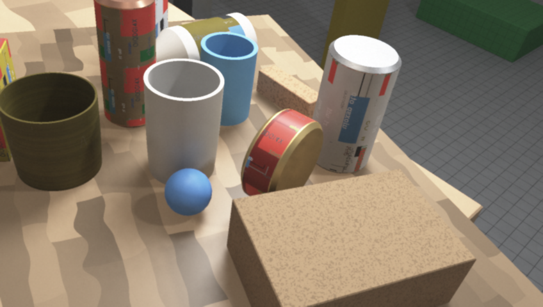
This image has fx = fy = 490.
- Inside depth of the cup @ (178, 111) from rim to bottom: 9.2 cm
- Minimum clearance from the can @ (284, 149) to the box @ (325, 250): 1.1 cm
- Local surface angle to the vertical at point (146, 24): 0°
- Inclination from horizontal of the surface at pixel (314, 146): 90°
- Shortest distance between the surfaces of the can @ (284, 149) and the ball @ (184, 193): 2.5 cm
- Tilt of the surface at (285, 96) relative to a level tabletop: 90°
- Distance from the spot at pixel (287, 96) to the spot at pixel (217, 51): 9.2 cm
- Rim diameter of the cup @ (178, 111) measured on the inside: 6.0 cm
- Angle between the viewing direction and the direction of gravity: 51°
